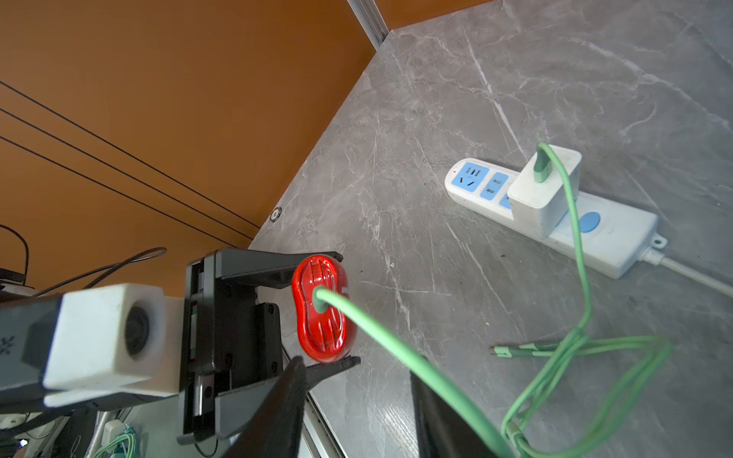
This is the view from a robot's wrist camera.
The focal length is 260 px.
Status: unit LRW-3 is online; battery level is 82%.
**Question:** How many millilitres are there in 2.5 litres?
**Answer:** There are 2,500 millilitres in 2.5 litres.

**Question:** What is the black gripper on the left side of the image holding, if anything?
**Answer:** A rounded red object

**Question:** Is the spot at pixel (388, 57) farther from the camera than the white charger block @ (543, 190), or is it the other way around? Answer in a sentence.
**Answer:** Between the spot at pixel (388, 57) and the white charger block @ (543, 190), the greater distance from the camera belongs to the spot at pixel (388, 57).

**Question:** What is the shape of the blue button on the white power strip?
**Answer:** The blue button is round.

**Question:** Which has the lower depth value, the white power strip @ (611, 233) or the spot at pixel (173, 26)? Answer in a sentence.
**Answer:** Between the white power strip @ (611, 233) and the spot at pixel (173, 26), the one that comes first in depth is the white power strip @ (611, 233).

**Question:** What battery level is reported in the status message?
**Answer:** 82%

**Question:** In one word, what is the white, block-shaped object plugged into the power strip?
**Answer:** Charger

